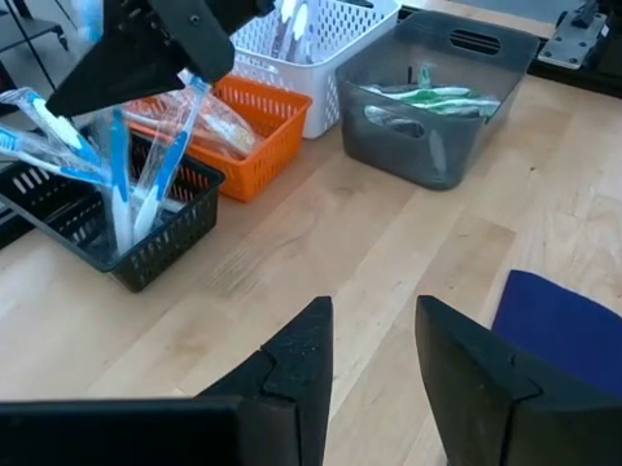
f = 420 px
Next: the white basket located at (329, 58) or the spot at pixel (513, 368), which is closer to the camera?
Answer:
the spot at pixel (513, 368)
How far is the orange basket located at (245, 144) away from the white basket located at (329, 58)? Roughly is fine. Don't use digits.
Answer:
one hundred eleven millimetres
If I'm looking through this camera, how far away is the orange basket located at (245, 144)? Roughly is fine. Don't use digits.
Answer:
three hundred fifty-two millimetres
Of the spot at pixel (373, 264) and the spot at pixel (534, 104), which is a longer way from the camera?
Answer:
the spot at pixel (534, 104)
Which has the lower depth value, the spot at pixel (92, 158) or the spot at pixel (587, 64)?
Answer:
the spot at pixel (92, 158)
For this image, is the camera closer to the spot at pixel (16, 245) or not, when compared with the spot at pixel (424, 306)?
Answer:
no
